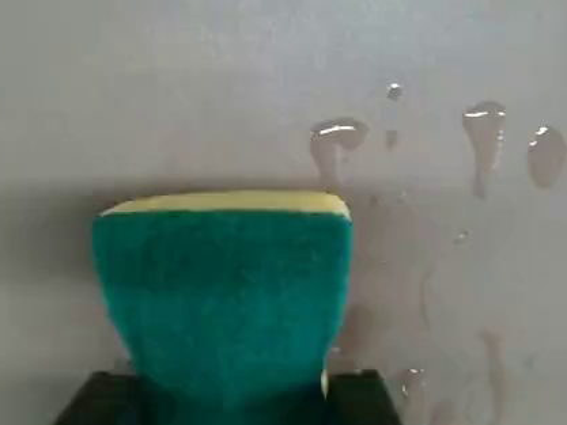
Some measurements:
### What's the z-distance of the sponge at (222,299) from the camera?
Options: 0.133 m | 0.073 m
0.133 m

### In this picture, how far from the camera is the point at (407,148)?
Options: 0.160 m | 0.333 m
0.160 m

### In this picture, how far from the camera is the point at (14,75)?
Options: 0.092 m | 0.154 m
0.154 m

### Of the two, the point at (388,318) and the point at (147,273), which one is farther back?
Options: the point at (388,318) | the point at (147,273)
the point at (388,318)

